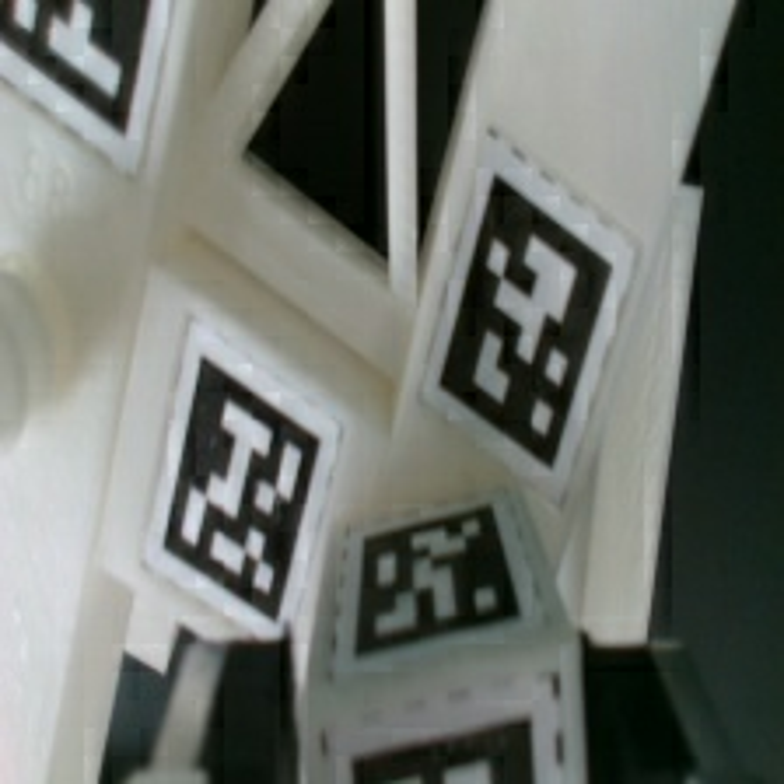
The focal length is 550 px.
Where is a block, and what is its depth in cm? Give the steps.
Pixel: (449, 652)
Edges: (320, 637), (575, 637)
Size in the image = 575 - 320 = 255 px
Real size ≈ 2.9 cm
Depth = focal length * real size / size in the image = 550 * 2.9 / 255 = 6.3 cm
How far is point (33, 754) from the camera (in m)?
0.094
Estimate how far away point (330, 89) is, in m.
0.174
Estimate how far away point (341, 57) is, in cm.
17.2
